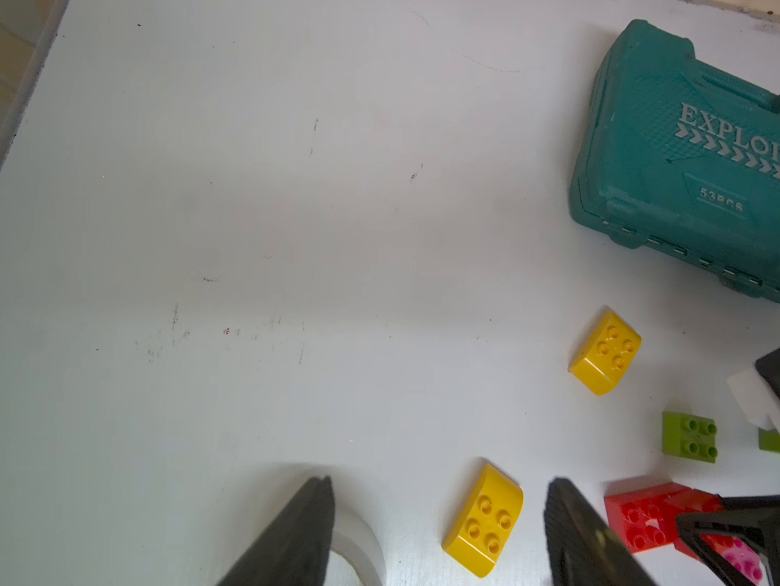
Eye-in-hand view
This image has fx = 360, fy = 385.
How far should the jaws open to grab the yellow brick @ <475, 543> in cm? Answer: Approx. 3.5 cm
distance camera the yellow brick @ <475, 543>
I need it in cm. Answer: Approx. 24.3 cm
